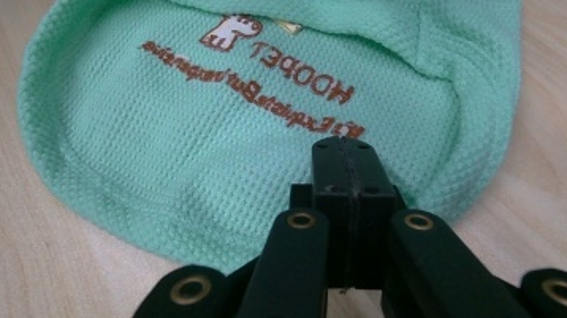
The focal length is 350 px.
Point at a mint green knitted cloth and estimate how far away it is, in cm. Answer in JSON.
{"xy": [181, 100], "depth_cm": 11.5}
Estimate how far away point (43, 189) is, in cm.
11.8
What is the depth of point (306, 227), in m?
0.065
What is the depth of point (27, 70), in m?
0.113
